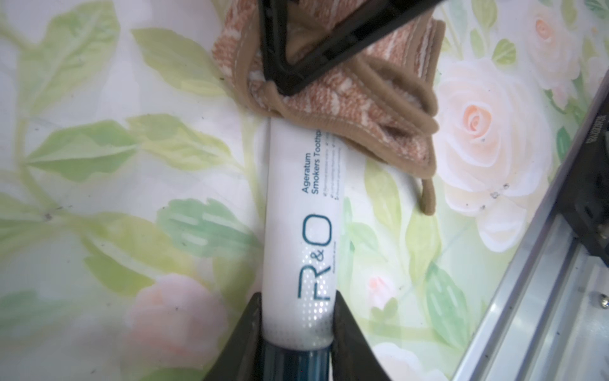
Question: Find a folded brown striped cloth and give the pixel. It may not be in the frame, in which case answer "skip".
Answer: 368,108

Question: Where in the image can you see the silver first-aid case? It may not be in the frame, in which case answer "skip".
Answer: skip

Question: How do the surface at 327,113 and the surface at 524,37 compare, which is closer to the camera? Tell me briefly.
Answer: The surface at 327,113, it seems.

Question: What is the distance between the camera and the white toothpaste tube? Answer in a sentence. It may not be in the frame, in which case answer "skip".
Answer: The white toothpaste tube sits about 3.5 inches away.

